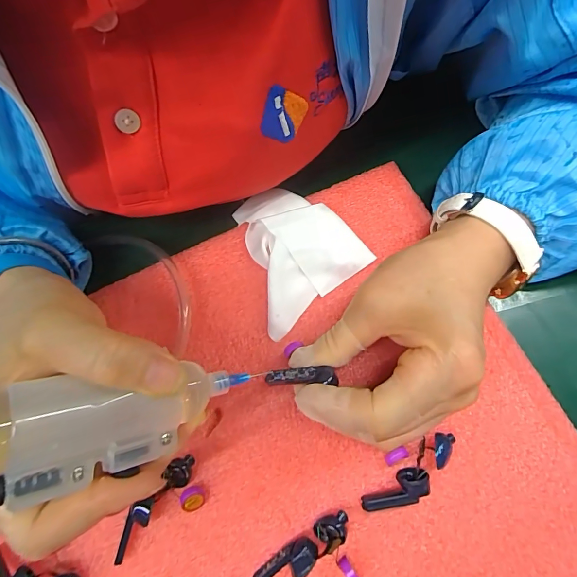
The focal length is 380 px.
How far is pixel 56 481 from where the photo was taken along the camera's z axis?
13.8cm

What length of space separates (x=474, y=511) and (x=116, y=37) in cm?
28.5

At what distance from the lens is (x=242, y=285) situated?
245 mm

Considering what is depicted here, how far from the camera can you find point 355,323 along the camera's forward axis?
0.604 feet

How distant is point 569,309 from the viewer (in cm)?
23.4

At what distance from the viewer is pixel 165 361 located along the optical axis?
0.15 metres

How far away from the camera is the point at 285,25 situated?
148 mm

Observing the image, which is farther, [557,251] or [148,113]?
[557,251]

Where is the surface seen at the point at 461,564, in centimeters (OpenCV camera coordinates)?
(8.3, 13.0, 19.4)

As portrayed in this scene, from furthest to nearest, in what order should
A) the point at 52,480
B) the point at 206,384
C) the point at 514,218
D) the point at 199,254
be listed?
the point at 199,254 > the point at 514,218 > the point at 206,384 > the point at 52,480

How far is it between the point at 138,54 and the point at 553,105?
227 millimetres

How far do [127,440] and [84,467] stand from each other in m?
0.02

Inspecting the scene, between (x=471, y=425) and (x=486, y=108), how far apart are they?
214mm

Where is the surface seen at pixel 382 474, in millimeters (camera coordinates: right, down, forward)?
(50, 96, 209)

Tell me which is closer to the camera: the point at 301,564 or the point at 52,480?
the point at 52,480

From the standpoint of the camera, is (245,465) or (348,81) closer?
(348,81)

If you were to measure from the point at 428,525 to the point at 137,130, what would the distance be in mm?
248

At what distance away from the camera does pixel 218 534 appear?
0.21 m

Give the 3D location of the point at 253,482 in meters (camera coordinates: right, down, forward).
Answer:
(-0.018, 0.101, 0.213)

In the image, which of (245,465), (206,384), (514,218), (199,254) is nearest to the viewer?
(206,384)

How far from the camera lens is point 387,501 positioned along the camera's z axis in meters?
0.20

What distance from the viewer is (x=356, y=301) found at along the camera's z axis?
0.19 m

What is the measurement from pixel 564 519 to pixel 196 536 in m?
0.18
